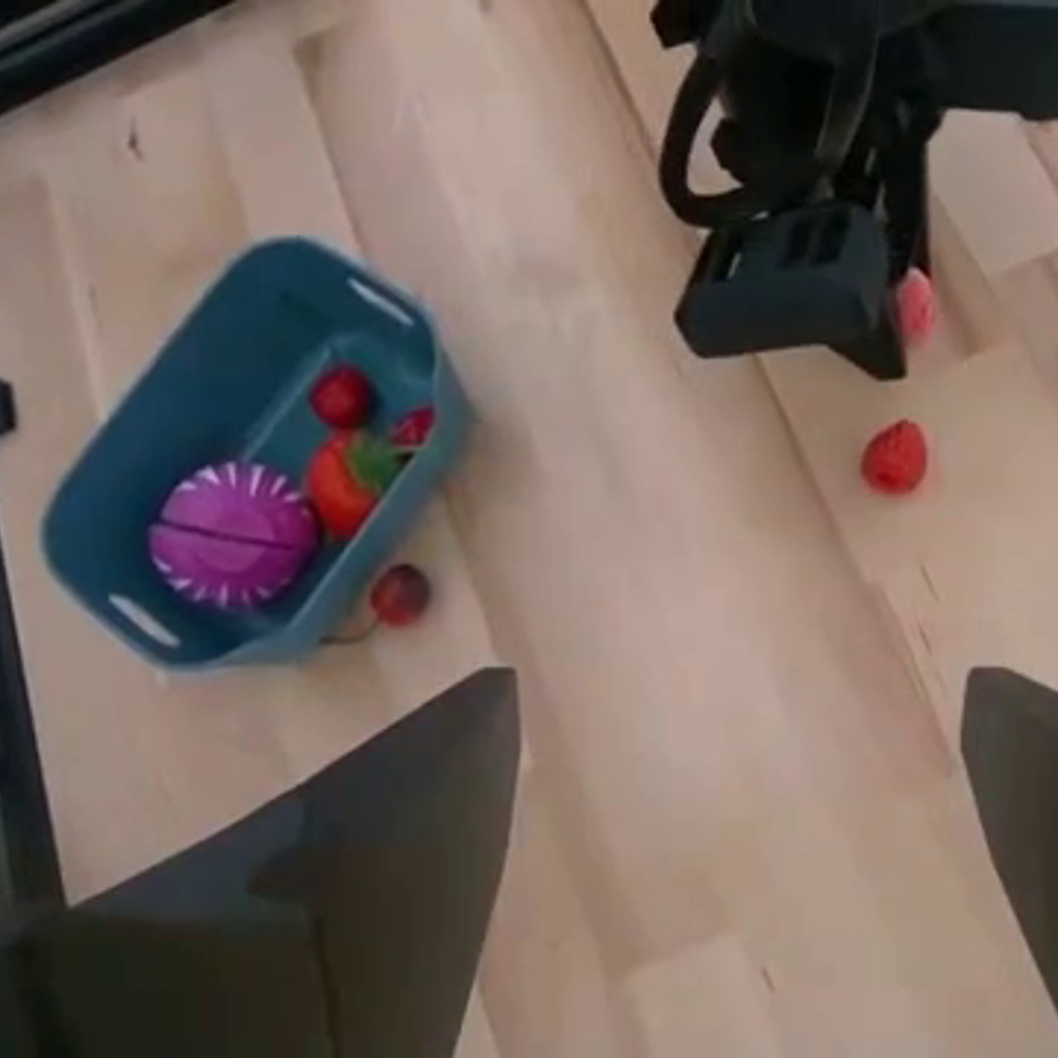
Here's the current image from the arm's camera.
<question>To get the strawberry @ (897, 445) more centred, should the arm rotate the camera a bit left?</question>
<answer>No.</answer>
<question>If the strawberry @ (897, 445) were nudged slightly to the left from the camera's view, would the strawberry @ (897, 445) and the magenta-purple ball end up further apart or closer together?</question>
<answer>Closer together.</answer>
<question>Moving the center of a region of interest from the magenta-purple ball over to the red berry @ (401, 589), is the horizontal move to the right or left?</question>
<answer>Right.</answer>
